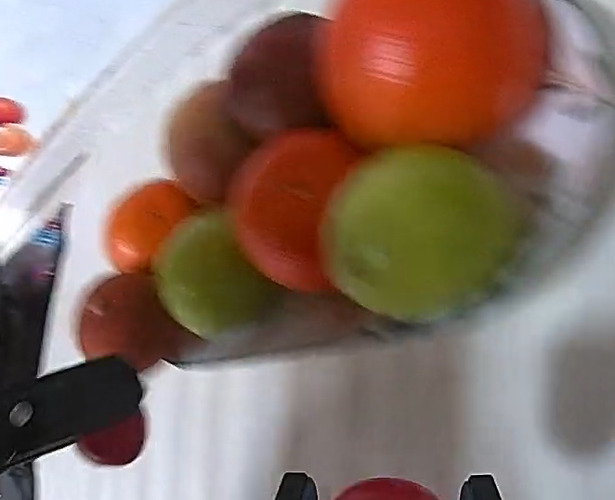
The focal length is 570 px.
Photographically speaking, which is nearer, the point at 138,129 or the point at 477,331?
the point at 477,331

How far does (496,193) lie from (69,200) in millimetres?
547

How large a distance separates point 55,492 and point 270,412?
1.007 feet

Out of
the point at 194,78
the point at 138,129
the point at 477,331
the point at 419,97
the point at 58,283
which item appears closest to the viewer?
the point at 419,97

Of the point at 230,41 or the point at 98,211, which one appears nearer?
the point at 230,41

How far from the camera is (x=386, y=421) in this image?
22.1 cm

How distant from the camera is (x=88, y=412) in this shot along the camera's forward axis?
0.14m

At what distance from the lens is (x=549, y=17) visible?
0.19 metres

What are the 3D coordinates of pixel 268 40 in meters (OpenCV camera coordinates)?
(-0.019, -0.092, 0.241)

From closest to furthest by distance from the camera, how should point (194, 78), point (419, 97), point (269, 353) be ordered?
point (419, 97)
point (269, 353)
point (194, 78)

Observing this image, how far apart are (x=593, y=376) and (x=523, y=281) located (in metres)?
0.04

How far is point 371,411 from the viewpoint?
229mm

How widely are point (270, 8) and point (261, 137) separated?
20.1 centimetres

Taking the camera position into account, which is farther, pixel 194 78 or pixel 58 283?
pixel 58 283

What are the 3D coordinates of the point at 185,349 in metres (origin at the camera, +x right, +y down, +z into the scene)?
(-0.062, 0.049, 0.284)

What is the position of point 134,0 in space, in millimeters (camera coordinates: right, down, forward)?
(-143, -204, 421)

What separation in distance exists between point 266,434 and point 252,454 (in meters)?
0.01

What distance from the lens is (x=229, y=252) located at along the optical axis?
24.7 centimetres

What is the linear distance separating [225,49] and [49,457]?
1.263ft

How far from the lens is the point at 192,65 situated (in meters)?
0.47

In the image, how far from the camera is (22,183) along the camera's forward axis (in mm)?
689

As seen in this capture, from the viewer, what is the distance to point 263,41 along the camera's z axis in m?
0.24

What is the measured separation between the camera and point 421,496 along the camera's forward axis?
11.2 centimetres
